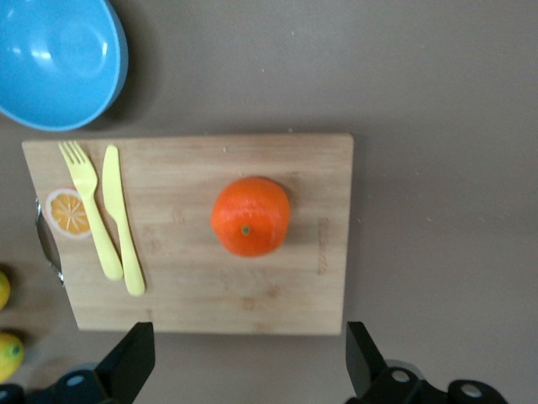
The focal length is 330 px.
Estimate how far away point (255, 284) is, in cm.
37.3
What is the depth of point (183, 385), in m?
0.455
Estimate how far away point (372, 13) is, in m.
0.283
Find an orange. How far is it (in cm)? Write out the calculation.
Location: (250, 209)
Edges: (250, 177), (250, 256)
Size in the image = 256 − 177 = 79 px
Actual size ≈ 7.3 cm
Depth = focal length × actual size ÷ size in the image = 330 × 7.3 ÷ 79 = 30.5 cm
